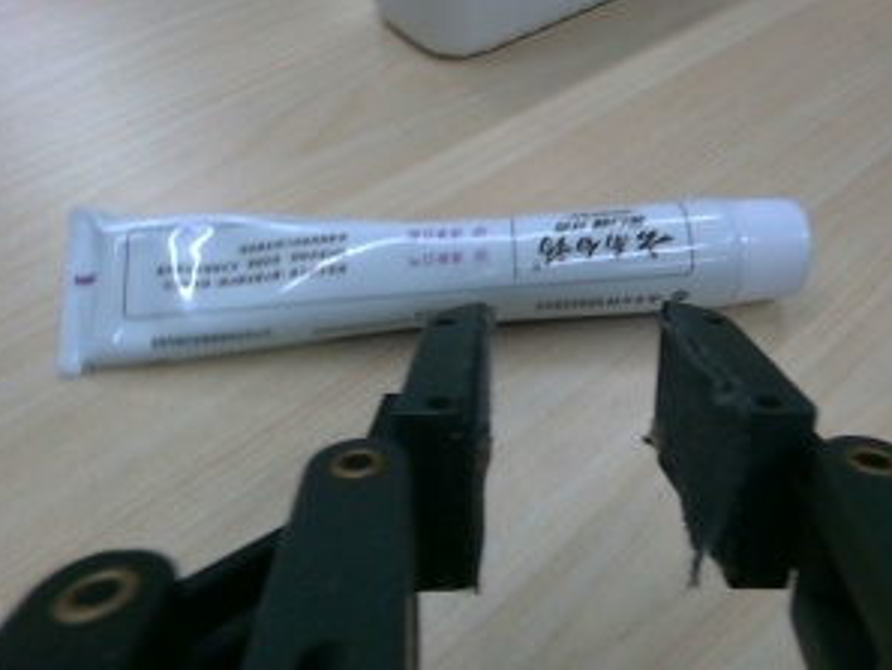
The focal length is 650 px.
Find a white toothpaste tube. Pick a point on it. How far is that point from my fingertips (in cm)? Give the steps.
Where the fingertips would meet: at (578, 353), depth ≈ 11.4 cm
White toothpaste tube: at (196, 286), depth ≈ 17.1 cm
Forward = object depth − fingertip depth = 17.1 − 11.4 = 5.7 cm
Right of the fingertips ≈ -9.6 cm
Down from the fingertips ≈ -1.4 cm
Total distance = √(forward² + right² + down²) = √(5.7² + (-9.6)² + (-1.4)²) = 11.3 cm
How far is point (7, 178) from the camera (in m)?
0.222
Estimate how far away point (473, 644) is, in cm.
13.3
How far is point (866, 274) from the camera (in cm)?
19.5
